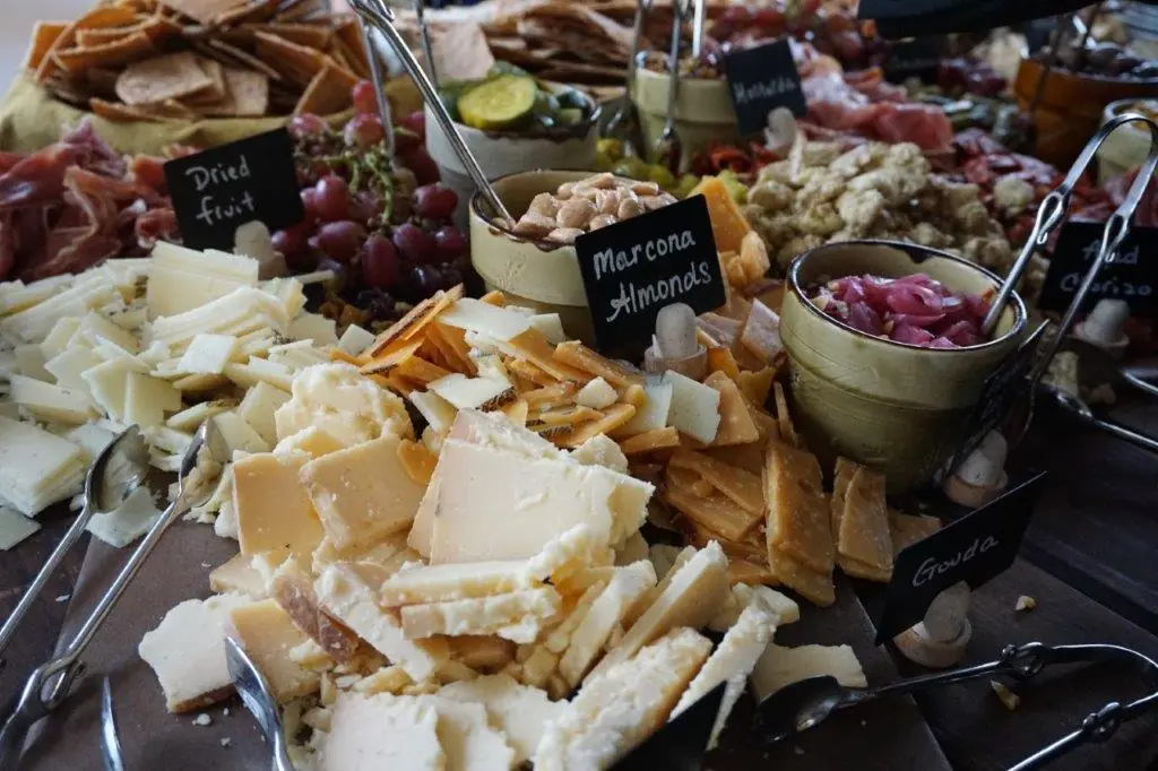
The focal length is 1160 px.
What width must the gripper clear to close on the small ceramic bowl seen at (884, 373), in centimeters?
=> 11.8 cm
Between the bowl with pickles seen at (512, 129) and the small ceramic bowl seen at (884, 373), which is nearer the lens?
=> the small ceramic bowl
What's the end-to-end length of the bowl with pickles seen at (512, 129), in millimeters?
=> 109 mm
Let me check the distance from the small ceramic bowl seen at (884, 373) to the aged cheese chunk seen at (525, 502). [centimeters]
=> 17.6 cm
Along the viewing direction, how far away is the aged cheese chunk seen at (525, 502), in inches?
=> 18.3 in
